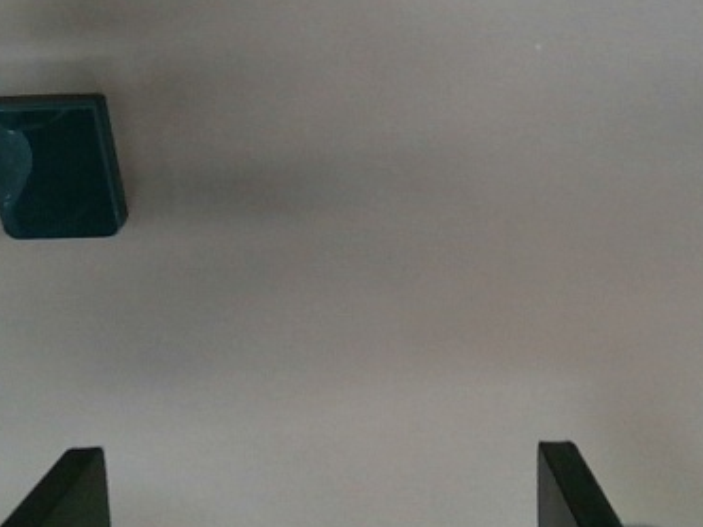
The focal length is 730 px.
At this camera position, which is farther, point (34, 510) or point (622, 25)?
point (622, 25)

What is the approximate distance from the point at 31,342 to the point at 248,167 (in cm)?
20.1

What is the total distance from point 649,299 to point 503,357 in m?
0.097

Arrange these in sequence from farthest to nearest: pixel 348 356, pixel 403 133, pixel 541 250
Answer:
pixel 348 356 → pixel 541 250 → pixel 403 133

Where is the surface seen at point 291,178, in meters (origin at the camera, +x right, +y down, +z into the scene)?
(-0.034, -0.049, 0.420)

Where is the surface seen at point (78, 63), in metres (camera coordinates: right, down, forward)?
(-0.149, -0.110, 0.394)

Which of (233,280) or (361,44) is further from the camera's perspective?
(233,280)

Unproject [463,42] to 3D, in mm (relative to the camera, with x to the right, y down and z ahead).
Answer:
(59, -116, 373)

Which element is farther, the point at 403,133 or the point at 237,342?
the point at 237,342

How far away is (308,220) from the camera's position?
432 mm

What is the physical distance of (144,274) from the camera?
460mm

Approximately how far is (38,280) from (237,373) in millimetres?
139

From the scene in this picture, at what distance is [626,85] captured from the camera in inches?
14.89

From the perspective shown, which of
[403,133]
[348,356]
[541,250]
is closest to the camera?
[403,133]

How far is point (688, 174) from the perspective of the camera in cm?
40.1

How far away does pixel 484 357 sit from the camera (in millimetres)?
473

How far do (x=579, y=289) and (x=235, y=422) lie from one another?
0.810ft

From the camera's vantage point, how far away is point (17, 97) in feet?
1.319

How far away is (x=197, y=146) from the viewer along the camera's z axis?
0.414 meters

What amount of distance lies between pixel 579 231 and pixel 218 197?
0.212m

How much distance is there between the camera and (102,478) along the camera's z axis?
174 mm

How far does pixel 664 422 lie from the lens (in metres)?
0.490

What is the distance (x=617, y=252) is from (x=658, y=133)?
7.6 cm
